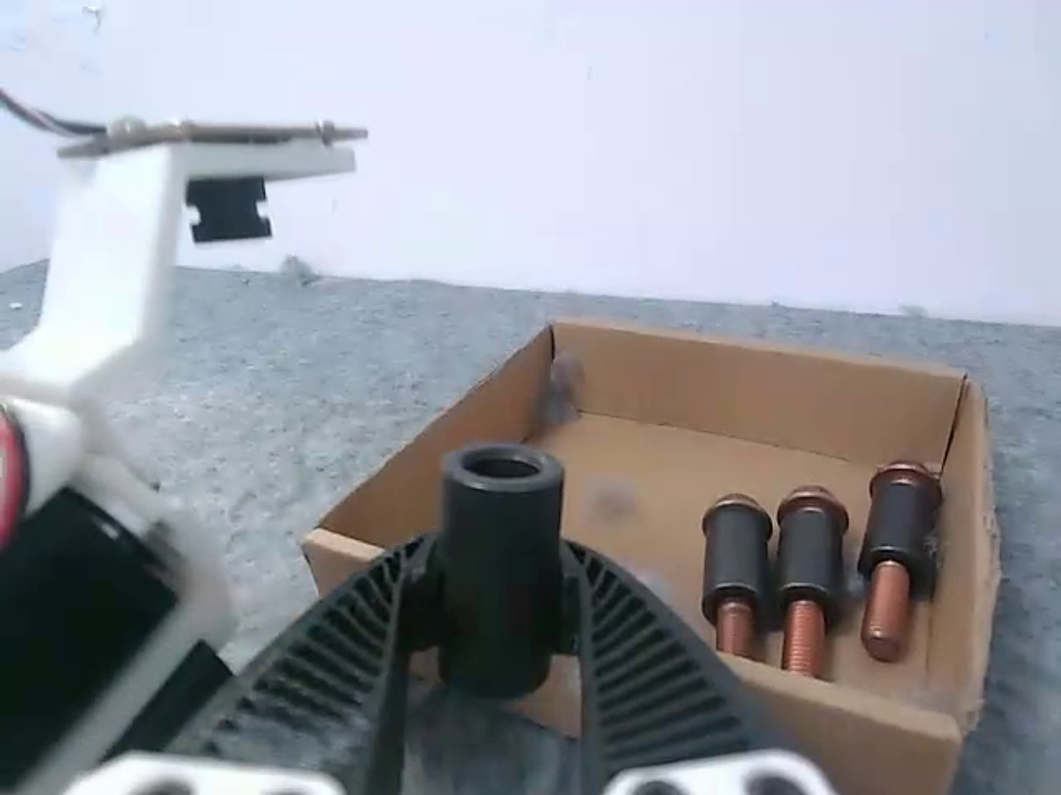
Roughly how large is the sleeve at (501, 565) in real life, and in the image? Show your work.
Real size ≈ 3.9 cm
Edge pixels: (499, 698), (503, 444)
Size in pixels = √((503 - 499)² + (698 - 444)²) = 254 px
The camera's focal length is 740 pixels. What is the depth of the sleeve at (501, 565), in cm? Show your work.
Depth = focal length · real size / size in pixels = 740 · 3.9 / 254 = 11.4 cm
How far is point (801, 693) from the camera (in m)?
0.142
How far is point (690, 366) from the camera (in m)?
0.279
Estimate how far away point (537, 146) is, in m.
0.410
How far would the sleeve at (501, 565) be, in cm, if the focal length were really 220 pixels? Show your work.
Depth = focal length · real size / size in pixels = 220 · 3.9 / 254 = 3.4 cm
